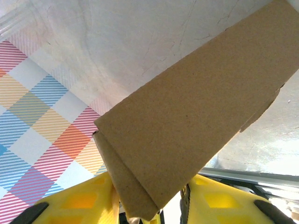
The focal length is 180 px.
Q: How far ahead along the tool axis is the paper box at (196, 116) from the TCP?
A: 0.4 in along the approach axis.
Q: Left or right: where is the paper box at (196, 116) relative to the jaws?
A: Right, no doubt.
